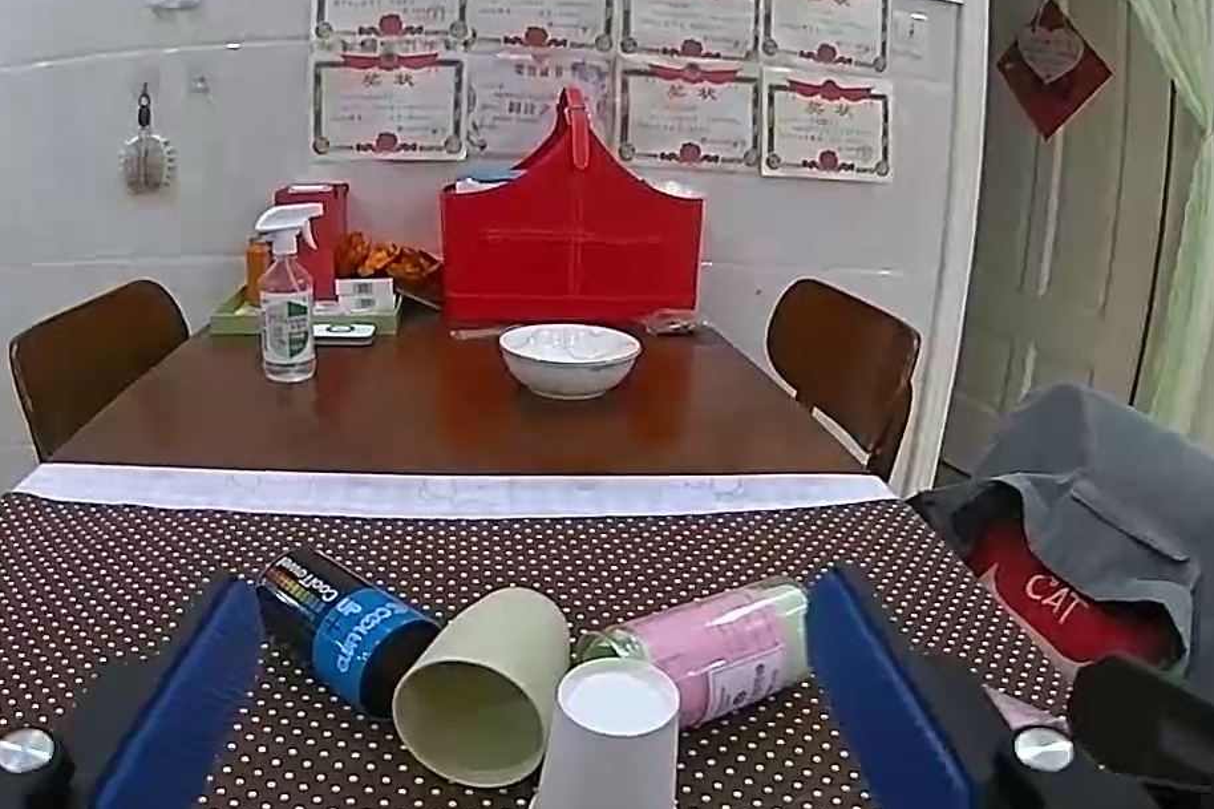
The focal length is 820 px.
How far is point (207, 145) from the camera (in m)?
1.381
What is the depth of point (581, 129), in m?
1.220
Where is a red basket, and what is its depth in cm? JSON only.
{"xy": [571, 255], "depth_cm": 128.2}
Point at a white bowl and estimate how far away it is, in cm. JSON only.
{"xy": [569, 358], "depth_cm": 100.0}
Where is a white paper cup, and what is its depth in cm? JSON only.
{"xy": [605, 769], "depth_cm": 31.5}
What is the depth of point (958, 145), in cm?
147.9
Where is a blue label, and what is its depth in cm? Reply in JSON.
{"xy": [343, 627], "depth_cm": 41.9}
